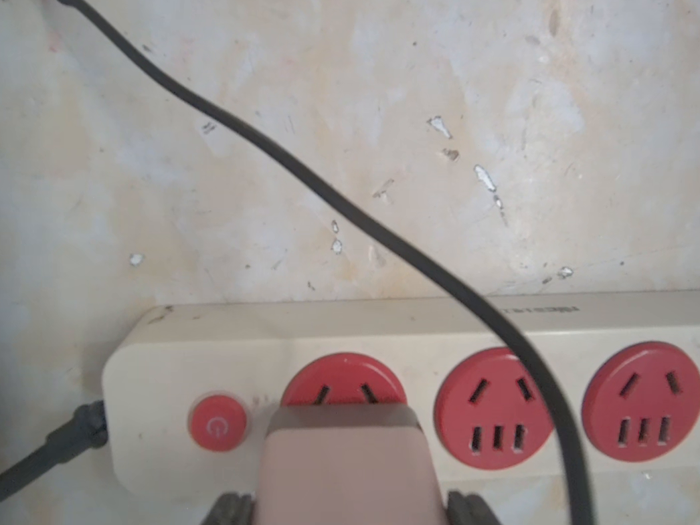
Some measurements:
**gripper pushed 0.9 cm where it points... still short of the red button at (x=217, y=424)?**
Yes

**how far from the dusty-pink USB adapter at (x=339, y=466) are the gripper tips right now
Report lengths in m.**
0.012

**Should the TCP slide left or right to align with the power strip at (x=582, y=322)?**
right

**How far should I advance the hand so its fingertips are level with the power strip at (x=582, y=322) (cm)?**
4.4

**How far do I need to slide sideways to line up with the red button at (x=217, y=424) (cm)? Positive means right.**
-3.0

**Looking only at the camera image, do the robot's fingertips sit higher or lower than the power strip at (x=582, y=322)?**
Lower

